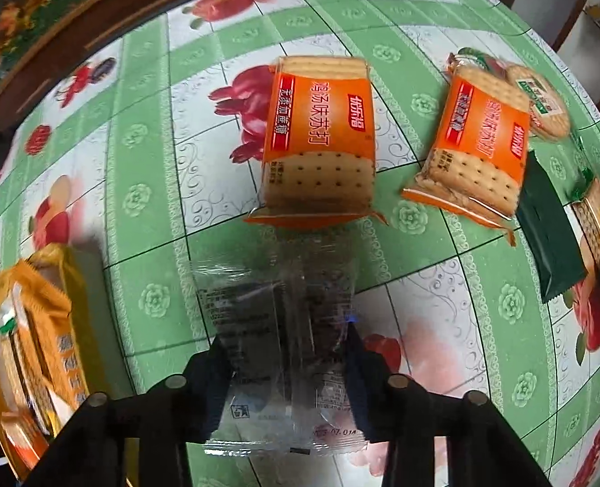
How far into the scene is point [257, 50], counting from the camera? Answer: 6.7 inches
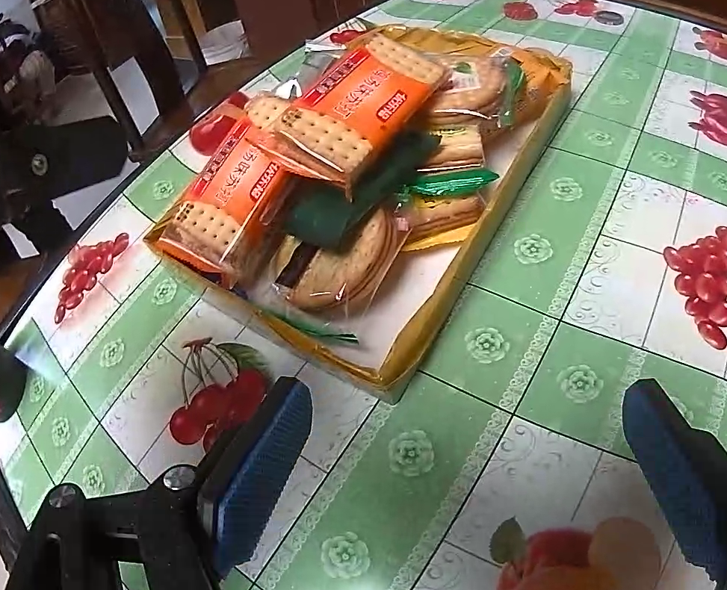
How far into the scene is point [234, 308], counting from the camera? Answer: 9.3 inches
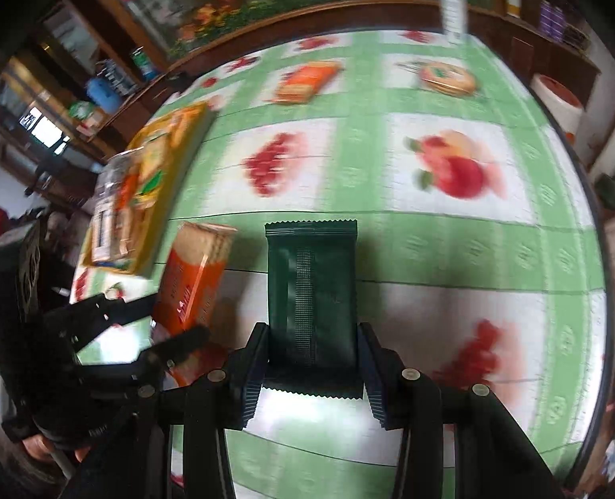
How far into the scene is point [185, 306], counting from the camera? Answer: 6.1 inches
